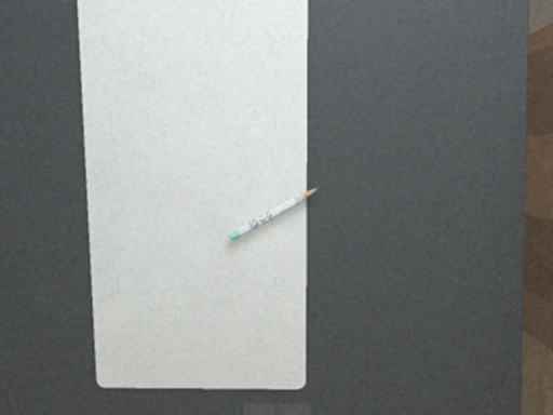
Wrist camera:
**Guess how far the pencil @ (271,214) is from the lens. I need it in centimeters.**
40.5cm

**need distance the pencil @ (271,214) to the spot at (498,362)
I need it in centimeters.**
26.1cm

**does the spot at (498,362) exceed 92cm in distance from the camera**
No

